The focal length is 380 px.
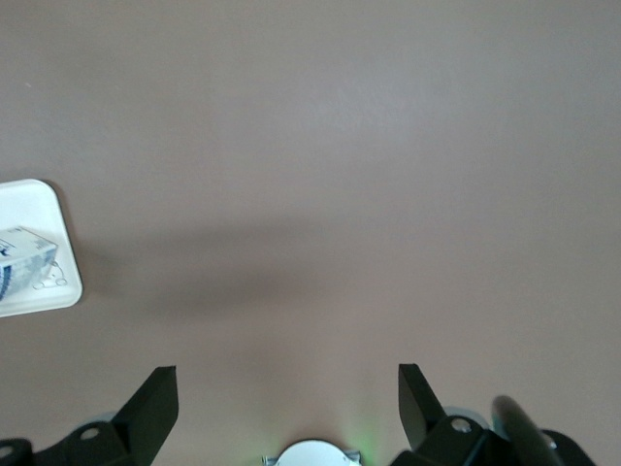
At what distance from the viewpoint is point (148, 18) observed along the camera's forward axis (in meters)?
0.562

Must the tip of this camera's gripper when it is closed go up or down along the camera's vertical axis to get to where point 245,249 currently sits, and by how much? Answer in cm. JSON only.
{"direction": "up", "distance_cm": 3.5}

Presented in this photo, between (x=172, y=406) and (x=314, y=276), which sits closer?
(x=172, y=406)

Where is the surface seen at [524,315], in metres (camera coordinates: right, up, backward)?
(0.374, -0.142, -0.659)

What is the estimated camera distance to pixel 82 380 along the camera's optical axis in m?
0.691

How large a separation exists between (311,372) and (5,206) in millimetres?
593

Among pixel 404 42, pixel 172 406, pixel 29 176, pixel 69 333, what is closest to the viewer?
pixel 172 406

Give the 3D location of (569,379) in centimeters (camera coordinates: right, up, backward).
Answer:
(47.2, -26.6, -68.5)

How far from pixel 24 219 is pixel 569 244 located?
917 mm

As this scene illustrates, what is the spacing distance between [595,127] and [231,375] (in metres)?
0.742

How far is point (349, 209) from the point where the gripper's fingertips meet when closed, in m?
0.474

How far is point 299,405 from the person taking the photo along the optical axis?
2.296 feet

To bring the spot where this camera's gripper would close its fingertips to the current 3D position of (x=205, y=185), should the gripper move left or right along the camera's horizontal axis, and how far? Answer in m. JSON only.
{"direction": "left", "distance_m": 0.165}

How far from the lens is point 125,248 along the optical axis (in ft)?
2.090

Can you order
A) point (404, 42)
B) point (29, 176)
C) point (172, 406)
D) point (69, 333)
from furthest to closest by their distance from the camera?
point (69, 333) > point (29, 176) > point (404, 42) > point (172, 406)

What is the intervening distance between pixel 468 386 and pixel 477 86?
0.524 metres

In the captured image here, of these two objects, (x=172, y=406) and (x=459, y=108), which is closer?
(x=172, y=406)

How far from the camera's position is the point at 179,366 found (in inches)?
26.91

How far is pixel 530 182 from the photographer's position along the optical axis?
0.610 metres

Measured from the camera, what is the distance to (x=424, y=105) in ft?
1.921

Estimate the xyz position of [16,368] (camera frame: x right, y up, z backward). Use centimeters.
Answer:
(-54.6, -24.7, -68.6)

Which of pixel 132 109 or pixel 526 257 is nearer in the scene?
pixel 132 109

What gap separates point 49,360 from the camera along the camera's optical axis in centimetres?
68.3

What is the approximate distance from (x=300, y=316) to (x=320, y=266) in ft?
0.321

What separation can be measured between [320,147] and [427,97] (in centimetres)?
18.3

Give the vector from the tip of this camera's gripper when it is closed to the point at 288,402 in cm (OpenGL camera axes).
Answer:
(-3.4, -25.4, -53.5)

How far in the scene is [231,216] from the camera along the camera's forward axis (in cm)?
62.5
